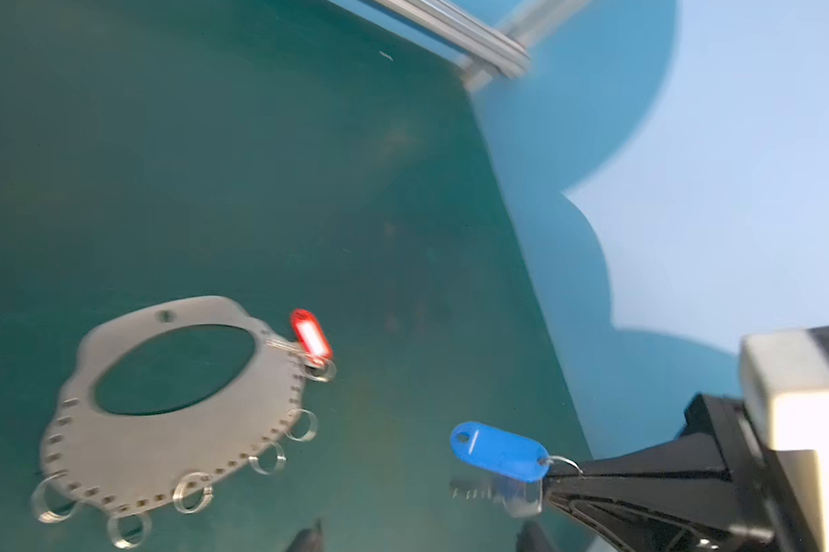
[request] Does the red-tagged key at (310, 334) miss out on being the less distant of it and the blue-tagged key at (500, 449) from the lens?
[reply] yes
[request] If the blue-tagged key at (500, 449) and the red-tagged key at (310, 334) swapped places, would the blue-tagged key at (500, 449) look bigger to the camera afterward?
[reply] no
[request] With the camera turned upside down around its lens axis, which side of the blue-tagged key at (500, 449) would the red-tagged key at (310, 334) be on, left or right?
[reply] right
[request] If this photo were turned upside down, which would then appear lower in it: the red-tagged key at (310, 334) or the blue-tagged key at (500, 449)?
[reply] the red-tagged key
